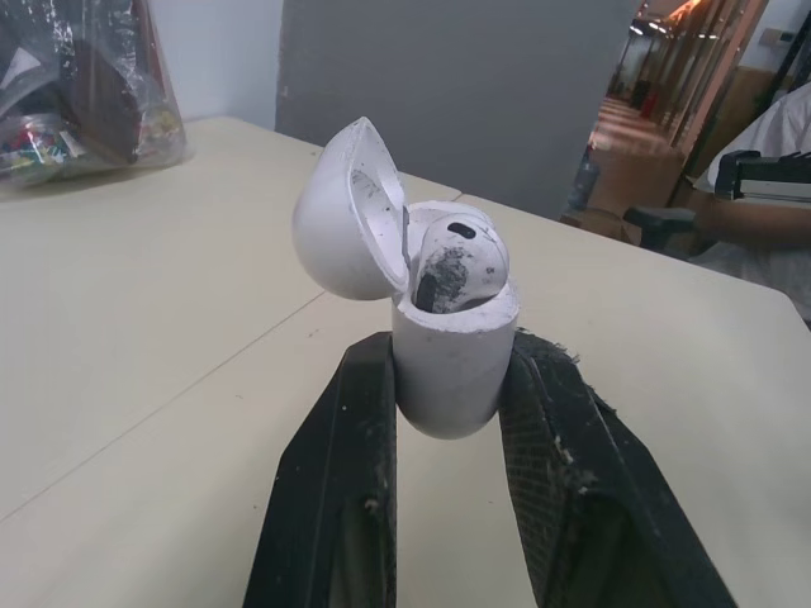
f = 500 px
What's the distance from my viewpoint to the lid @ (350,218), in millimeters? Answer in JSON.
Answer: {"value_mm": 67}
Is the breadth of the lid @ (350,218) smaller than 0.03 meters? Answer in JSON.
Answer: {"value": true}
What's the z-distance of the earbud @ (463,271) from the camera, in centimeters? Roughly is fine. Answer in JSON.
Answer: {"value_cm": 7}
